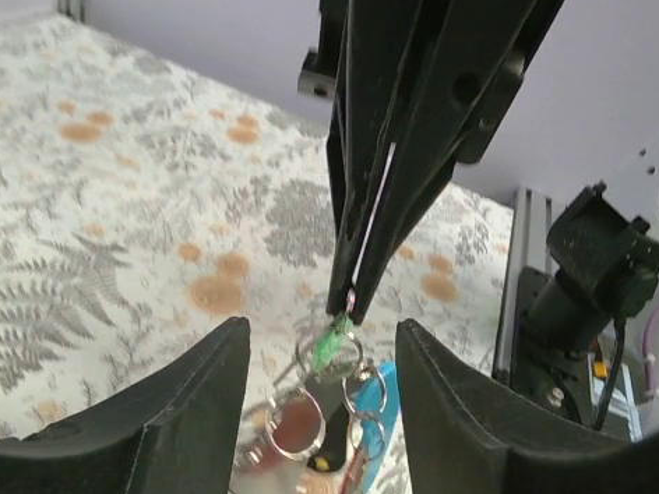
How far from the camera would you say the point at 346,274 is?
171 millimetres

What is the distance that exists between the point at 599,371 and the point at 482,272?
5.79 inches

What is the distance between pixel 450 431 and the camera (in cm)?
8.4

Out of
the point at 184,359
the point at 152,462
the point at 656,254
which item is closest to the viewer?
the point at 152,462

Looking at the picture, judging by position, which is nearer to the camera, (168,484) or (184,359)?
(168,484)

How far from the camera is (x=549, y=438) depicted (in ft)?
0.228

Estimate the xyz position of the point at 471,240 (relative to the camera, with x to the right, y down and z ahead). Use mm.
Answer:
(161, -7, 619)

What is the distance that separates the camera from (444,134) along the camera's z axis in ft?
0.518

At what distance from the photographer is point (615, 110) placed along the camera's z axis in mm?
683

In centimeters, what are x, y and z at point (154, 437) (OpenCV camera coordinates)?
(-2.3, 2.5, 7.2)

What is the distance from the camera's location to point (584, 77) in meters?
0.672

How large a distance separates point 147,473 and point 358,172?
0.113 metres

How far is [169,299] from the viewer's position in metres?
0.422

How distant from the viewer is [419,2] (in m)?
0.144

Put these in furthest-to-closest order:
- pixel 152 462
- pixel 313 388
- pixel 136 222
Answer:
pixel 136 222
pixel 313 388
pixel 152 462

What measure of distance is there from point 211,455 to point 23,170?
1.568 ft

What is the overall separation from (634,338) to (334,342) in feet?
1.623

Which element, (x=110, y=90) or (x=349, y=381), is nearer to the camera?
(x=349, y=381)

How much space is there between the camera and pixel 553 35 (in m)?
0.656

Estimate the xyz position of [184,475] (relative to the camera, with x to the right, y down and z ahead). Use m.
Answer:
(-0.023, 0.037, 0.086)

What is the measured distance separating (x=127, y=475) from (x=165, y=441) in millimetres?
14

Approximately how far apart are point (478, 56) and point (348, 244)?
0.065 meters

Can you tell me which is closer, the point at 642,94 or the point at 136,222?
the point at 136,222
